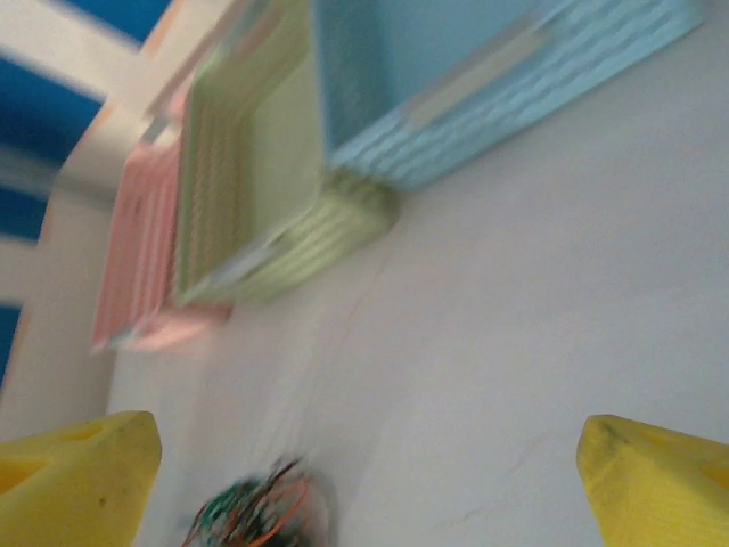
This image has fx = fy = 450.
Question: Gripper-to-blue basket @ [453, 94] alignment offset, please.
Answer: Right by 4.5 cm, then up by 5.1 cm.

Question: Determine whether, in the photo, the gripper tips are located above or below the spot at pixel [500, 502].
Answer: Above.

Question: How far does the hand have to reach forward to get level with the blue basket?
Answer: 18.2 cm.

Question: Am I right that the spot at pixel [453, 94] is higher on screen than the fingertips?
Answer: Yes.

